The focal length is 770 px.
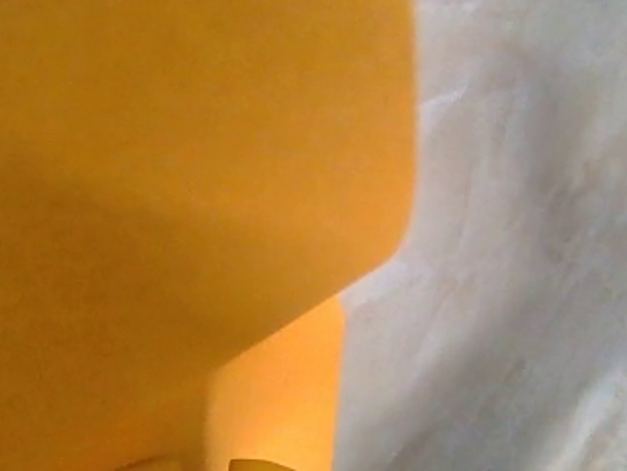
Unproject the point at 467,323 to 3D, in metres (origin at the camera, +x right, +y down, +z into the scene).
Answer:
(0.027, 0.016, 0.146)

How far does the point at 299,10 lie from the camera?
83mm

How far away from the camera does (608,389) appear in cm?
24.1

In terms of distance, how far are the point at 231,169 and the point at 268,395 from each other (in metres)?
0.034

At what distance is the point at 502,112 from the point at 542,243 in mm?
41

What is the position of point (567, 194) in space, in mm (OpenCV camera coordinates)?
(51, -8, 164)

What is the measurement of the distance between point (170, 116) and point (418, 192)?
0.173 feet

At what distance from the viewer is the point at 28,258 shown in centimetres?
6.5

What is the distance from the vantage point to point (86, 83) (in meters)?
0.064

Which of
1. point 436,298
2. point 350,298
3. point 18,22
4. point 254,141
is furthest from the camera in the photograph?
point 436,298

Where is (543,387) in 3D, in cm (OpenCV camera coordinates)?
(5.4, 3.6, 19.3)

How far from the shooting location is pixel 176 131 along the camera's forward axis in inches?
2.92

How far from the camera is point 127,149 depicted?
70 mm

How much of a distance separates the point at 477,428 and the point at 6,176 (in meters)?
0.130

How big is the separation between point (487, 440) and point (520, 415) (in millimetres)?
15

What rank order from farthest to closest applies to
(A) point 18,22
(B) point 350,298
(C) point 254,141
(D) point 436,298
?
(D) point 436,298
(B) point 350,298
(C) point 254,141
(A) point 18,22

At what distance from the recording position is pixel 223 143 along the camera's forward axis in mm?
80

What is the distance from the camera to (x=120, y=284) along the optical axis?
7.5cm

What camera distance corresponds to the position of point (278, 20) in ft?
0.265

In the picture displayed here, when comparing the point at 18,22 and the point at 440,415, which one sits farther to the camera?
the point at 440,415

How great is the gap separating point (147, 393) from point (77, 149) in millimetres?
30

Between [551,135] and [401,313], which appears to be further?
[551,135]
